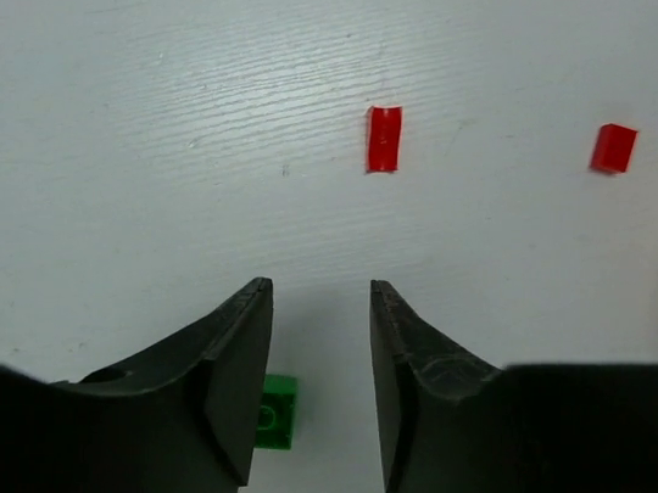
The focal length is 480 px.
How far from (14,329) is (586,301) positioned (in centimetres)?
31.6

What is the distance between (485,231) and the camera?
10.40 inches

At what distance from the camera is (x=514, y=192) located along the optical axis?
0.862 feet

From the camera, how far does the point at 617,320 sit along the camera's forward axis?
27.5 centimetres

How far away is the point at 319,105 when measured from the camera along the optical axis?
25.1 centimetres

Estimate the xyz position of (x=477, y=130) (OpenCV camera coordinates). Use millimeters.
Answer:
(81, -63, 258)

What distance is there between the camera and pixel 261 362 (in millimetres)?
131

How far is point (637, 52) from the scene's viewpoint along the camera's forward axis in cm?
25.9

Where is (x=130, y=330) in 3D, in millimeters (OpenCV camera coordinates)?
(-106, 45, 258)

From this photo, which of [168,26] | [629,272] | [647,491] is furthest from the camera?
[629,272]

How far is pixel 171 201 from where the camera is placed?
0.252 m

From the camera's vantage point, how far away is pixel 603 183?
0.265 m

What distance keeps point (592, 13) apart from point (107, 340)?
0.318 m

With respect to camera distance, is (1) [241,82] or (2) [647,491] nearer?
(2) [647,491]

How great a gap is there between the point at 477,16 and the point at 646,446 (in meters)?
0.266

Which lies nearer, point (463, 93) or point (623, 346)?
point (463, 93)

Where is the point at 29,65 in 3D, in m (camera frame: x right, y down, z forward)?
(-0.151, -0.092, 0.240)

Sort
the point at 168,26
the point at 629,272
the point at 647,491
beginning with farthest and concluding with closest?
the point at 629,272 → the point at 168,26 → the point at 647,491

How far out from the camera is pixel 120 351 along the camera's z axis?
0.259 meters

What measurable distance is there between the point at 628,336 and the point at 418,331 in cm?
24.0

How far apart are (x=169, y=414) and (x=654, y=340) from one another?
30.4 centimetres

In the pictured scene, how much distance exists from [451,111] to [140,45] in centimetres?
16.6
